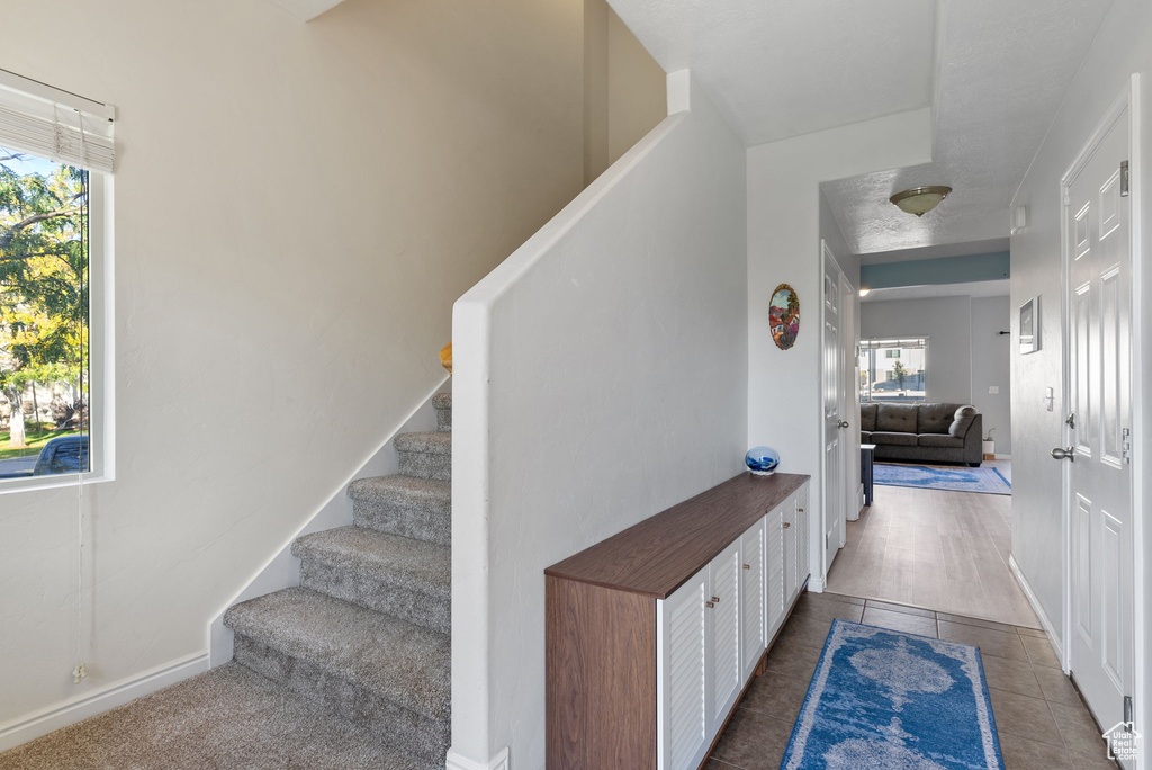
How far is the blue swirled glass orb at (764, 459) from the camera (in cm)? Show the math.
Endpoints: (744, 460), (779, 460)
True size ≈ 19.9 cm
Size in pixels = 779 - 744 = 35 px
Focal length ≈ 590 px
Depth = focal length × true size / size in pixels = 590 × 19.9 / 35 = 335.5 cm
